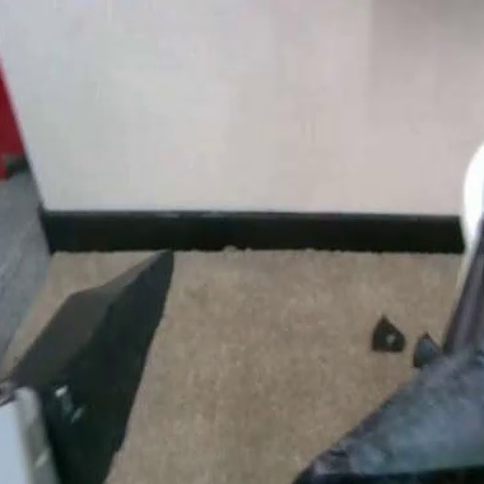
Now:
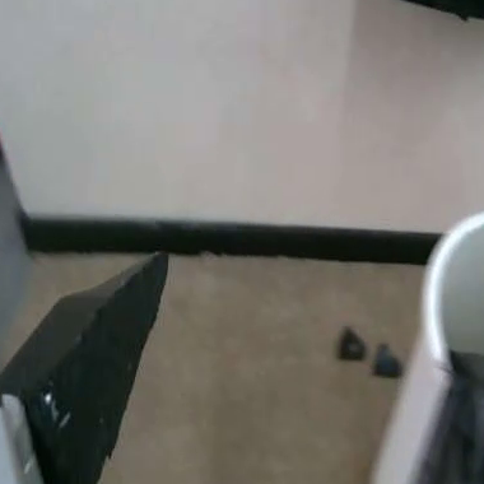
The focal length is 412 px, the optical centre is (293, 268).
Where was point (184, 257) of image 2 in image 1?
[205, 253]
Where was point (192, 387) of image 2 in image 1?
[210, 379]
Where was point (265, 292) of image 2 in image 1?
[291, 284]
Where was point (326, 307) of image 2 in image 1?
[358, 298]
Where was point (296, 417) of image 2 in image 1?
[325, 410]
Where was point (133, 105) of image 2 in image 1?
[148, 82]
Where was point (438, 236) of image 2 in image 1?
hidden
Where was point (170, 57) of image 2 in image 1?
[184, 27]
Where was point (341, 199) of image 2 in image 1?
[371, 179]
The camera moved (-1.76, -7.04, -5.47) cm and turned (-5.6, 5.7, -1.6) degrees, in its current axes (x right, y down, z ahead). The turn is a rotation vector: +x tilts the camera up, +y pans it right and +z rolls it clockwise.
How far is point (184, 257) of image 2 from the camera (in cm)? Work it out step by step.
Same point in image 1: (205, 253)
Lens distortion: small
Corrected for the turn = (205, 253) rotated by (5.6, -5.7, 1.6) degrees = (161, 208)
Parallax in y = 208 - 257 = -49 px
Pixels from centre = 208 - 268 = -60 px
Depth = (focal length * move down - pixels from centre * move ahead) / parallax = (412 * (-7.04) - (-60) * (-5.47)) / (-49) = (-2900.48 - 328.2) / (-49) = -3228.68 / (-49) = 65.9 cm
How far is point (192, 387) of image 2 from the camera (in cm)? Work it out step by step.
Same point in image 1: (210, 379)
Lens distortion: small, but non-square pixels can throw off triangulation
Depth ≈ 55.0 cm
